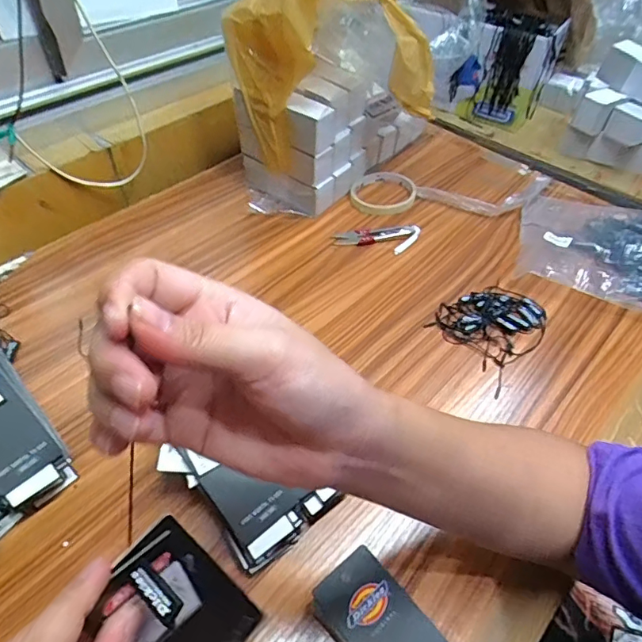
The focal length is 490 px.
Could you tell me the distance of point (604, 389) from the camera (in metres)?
0.472

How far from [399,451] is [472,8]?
1.884 ft

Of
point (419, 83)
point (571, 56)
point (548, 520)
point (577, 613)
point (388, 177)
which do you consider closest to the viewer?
point (548, 520)

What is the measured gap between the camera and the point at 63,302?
0.529 meters

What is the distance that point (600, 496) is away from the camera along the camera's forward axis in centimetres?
28.8

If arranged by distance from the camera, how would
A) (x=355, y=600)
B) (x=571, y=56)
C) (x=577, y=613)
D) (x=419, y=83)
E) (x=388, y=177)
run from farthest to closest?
(x=571, y=56) → (x=388, y=177) → (x=419, y=83) → (x=577, y=613) → (x=355, y=600)

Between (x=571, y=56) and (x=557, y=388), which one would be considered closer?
(x=557, y=388)

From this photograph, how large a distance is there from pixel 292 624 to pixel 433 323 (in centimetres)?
30.8

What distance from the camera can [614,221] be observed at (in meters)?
0.619

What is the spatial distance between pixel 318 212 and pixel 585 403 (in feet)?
1.223

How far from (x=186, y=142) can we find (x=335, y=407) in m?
0.586

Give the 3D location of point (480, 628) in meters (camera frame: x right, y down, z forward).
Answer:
(0.110, 0.212, 0.338)

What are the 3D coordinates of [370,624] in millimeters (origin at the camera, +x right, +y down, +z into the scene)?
(33, 200, 322)

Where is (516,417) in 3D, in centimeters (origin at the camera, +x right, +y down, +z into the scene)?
(18.0, 8.8, 44.9)

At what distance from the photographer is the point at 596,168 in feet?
2.318

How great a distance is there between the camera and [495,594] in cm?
34.9

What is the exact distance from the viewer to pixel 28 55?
555mm

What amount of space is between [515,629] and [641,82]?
0.656 m

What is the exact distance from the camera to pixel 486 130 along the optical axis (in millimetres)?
769

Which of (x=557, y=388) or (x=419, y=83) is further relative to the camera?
(x=419, y=83)

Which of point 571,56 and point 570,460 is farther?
point 571,56

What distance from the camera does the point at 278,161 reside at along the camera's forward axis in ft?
1.966

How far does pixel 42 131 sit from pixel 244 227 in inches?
10.52
